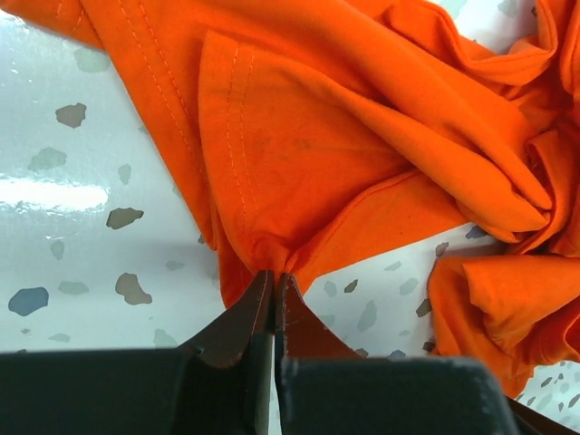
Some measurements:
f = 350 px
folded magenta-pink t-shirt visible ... No
camera depth of the spot at x=78, y=298 ... 6 in
depth of the spot at x=462, y=265 ... 8 in
orange t-shirt (x, y) ... x=344, y=154
